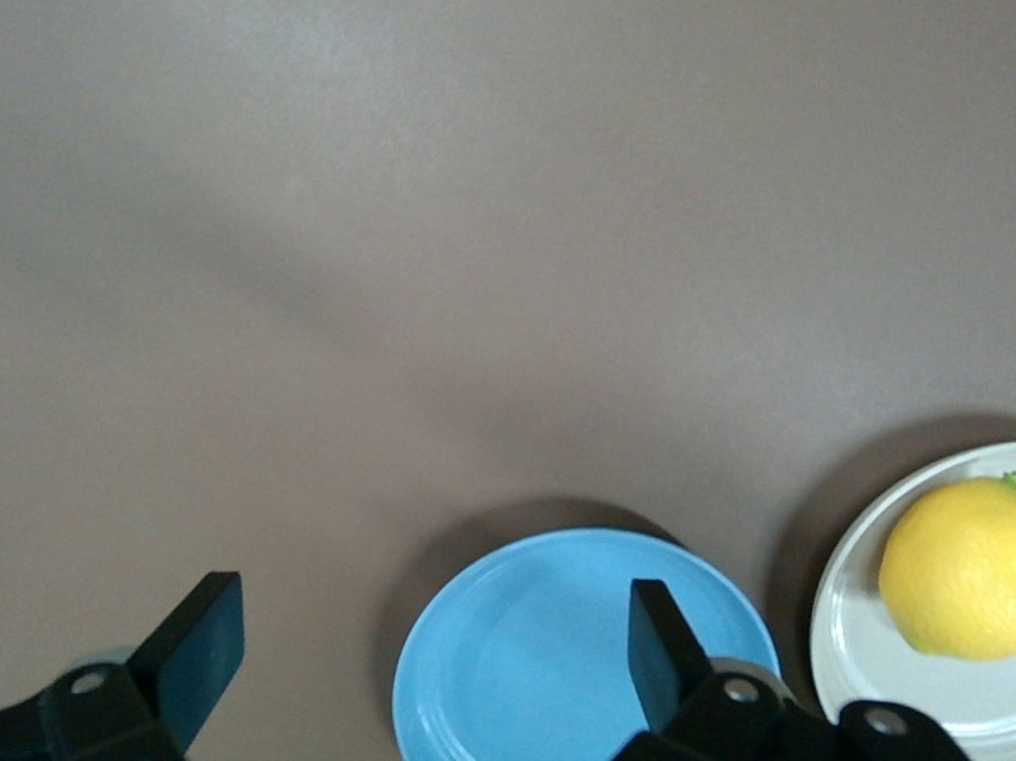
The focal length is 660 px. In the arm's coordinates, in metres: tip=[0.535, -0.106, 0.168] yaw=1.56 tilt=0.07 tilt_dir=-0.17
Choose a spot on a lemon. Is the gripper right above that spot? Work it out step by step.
Lemon: at (957, 566)
Spot straight below the gripper: (462, 431)
Offset right in the image ≈ 0.216 m
Offset up in the image ≈ -0.049 m
Image right, in the arm's axes = (cos(yaw), sin(yaw)) = (cos(1.56), sin(1.56)) = (0.011, 1.000)
Image up, in the arm's axes = (-sin(yaw), cos(yaw)) = (-1.000, 0.011)
Move = offset right * image right + offset up * image up = 0.216 * (0.011, 1.000) + (-0.049) * (-1.000, 0.011) = (0.051, 0.215) m
Target = tip + move = (0.535, -0.106) + (0.051, 0.215) = (0.586, 0.109) m
Distance to move = sqrt(0.051^2 + 0.215^2) = 0.221 m
Lined up (within 0.02 m)? 0.221 >= 0.02, so no
